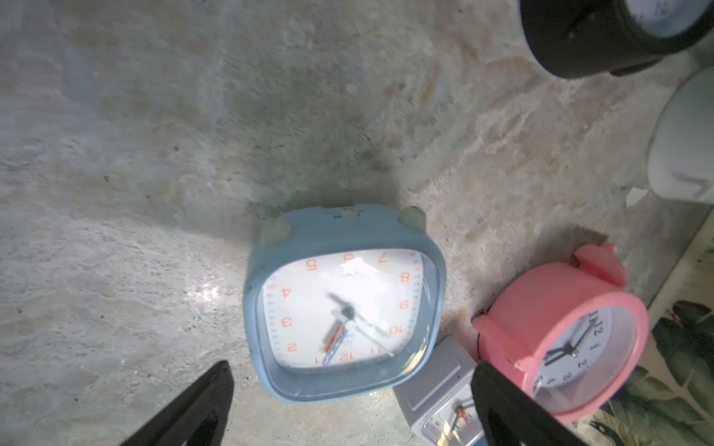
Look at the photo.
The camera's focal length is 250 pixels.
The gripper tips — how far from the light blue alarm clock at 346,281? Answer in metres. 0.033 m
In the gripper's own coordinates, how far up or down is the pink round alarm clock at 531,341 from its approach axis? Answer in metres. 0.046 m down
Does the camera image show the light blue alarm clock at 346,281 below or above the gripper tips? above
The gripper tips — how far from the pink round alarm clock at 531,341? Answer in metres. 0.135 m
